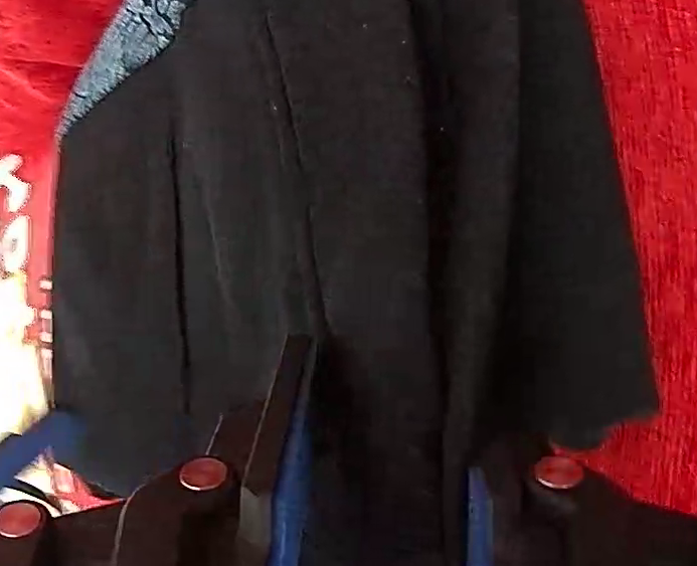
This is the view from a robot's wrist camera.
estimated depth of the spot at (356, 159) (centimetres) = 12.1
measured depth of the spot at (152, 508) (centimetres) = 7.6
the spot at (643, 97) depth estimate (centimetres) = 13.5
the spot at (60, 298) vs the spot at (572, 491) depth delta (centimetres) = 18.3
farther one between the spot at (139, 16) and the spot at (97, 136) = spot at (97, 136)
